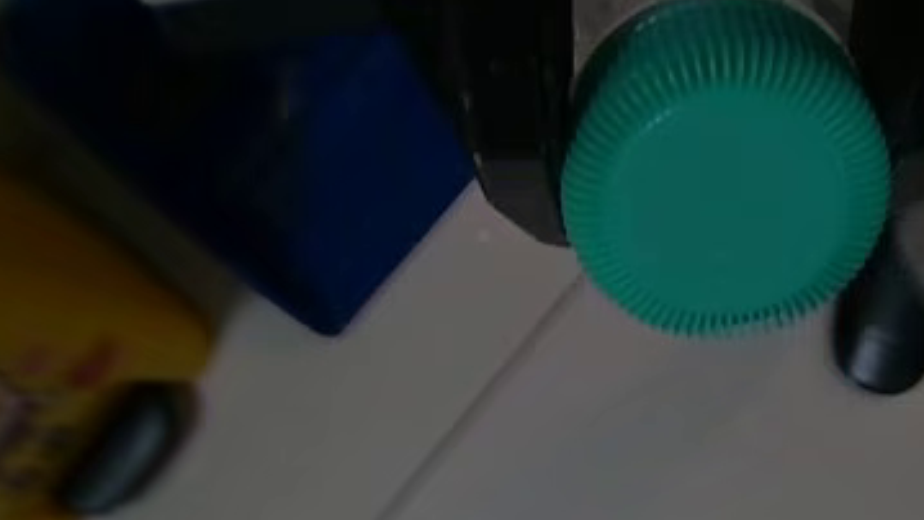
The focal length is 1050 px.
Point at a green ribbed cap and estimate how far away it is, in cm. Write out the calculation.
Position in the image: (729, 176)
Opposite edges: (567, 163), (886, 163)
Span in pixels = 886 - 567 = 319 px
Actual span ≈ 2.6 cm
Distance from the camera = focal length × actual span / span in pixels = 1050 × 2.6 / 319 = 8.6 cm
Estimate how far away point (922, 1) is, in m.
0.07
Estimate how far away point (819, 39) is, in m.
0.08
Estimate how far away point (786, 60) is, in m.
0.08
